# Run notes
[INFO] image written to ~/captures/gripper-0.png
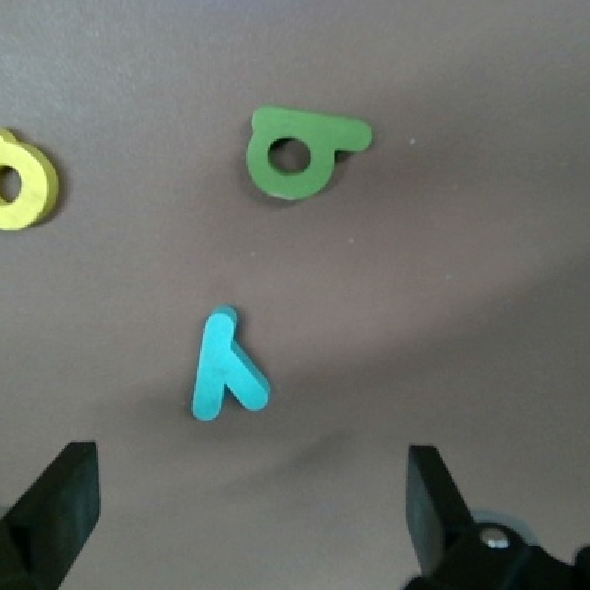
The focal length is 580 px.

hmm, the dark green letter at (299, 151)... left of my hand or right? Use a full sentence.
To center on the dark green letter at (299, 151), the arm must translate right.
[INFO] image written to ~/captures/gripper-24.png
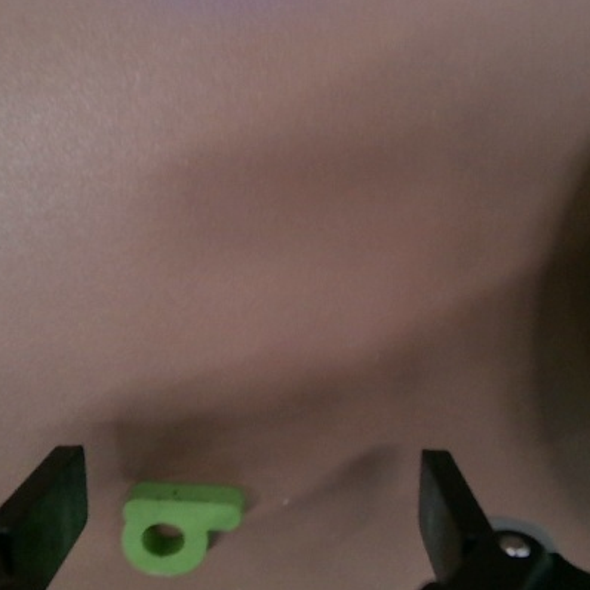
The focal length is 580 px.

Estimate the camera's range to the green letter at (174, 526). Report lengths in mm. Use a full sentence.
Measured from the camera, the green letter at (174, 526) is 165 millimeters away.
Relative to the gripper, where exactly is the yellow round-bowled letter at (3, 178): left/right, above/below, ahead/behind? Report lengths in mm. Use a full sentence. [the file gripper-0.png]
Reaching the yellow round-bowled letter at (3, 178) means the fingers travel 73 millimeters left, 81 millimeters up and 10 millimeters forward.
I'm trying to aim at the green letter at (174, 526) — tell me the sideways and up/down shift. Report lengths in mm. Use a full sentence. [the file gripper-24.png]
Before approaching the green letter at (174, 526), the arm must first move 24 millimeters left and 19 millimeters down.
